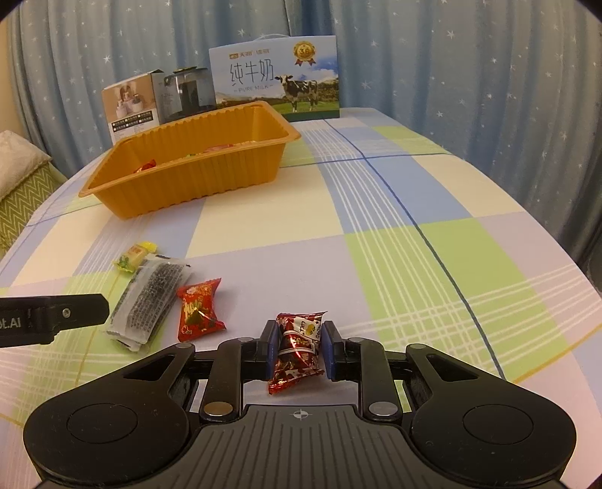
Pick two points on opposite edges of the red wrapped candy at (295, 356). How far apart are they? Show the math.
True span: about 3.5 cm
Edge pixels: (294, 383), (299, 314)
Span in pixels = sqrt((299 - 294)^2 + (383 - 314)^2) = 69 px
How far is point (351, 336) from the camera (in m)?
0.171
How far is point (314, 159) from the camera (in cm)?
39.1
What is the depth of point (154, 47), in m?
0.654
